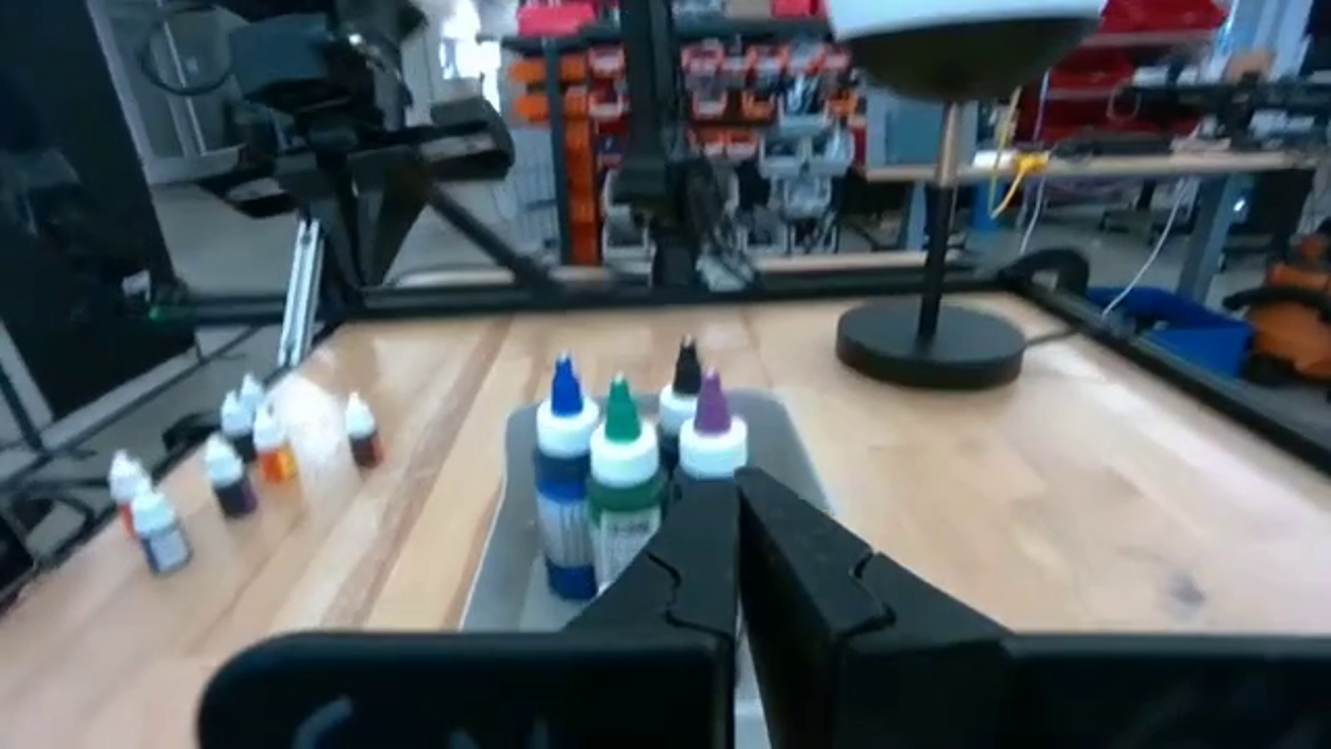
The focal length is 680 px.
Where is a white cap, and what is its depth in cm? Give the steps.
Location: (223, 465)
Edges: (209, 436), (232, 483)
Size in the image = √((232 − 209)² + (483 − 436)²) = 52 px
Actual size ≈ 3.0 cm
Distance = focal length × actual size ÷ size in the image = 680 × 3.0 ÷ 52 = 39.2 cm
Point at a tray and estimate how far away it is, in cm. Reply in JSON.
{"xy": [510, 600], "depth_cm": 29.7}
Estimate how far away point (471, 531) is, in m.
0.38
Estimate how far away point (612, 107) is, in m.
2.39
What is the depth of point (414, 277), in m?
0.80
